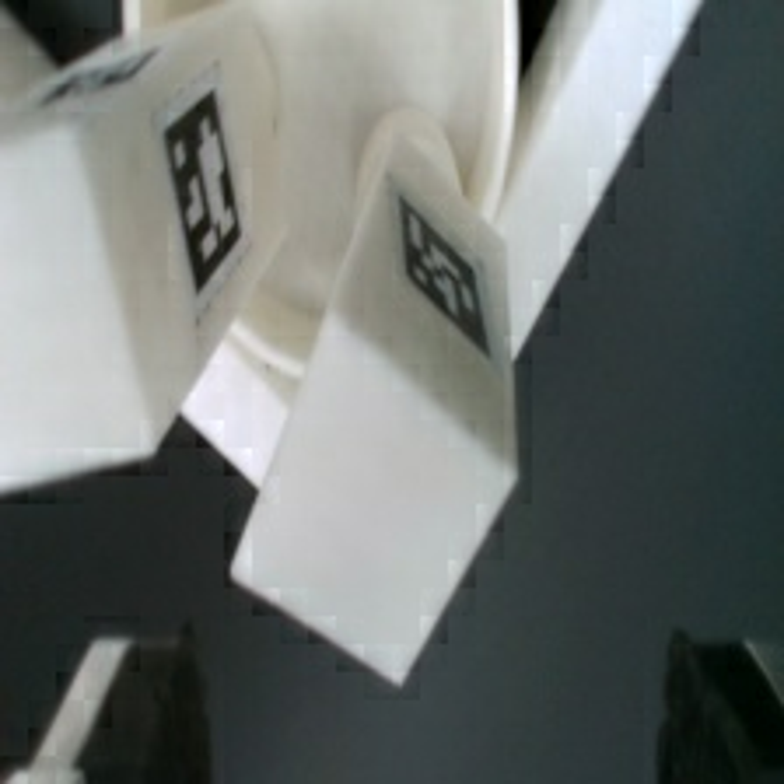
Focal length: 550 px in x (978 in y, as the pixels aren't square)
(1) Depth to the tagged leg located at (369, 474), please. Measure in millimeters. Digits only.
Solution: 89
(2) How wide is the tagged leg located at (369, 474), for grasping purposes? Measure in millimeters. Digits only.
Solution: 36
